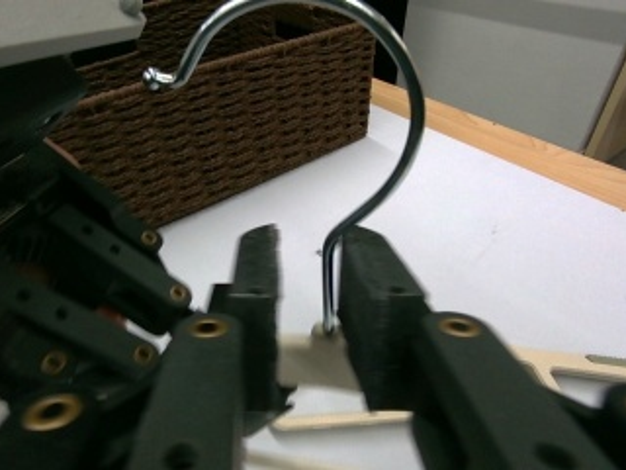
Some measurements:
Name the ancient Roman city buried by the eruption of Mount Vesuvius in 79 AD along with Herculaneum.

Pompeii

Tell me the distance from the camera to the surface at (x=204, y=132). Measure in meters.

0.34 meters

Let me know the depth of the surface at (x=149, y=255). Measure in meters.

0.13 meters

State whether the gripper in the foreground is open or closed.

partly open

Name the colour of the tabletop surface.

white

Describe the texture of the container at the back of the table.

woven wicker

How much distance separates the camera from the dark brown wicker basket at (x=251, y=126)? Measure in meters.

0.36 meters

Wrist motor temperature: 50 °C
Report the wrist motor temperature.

50 °C

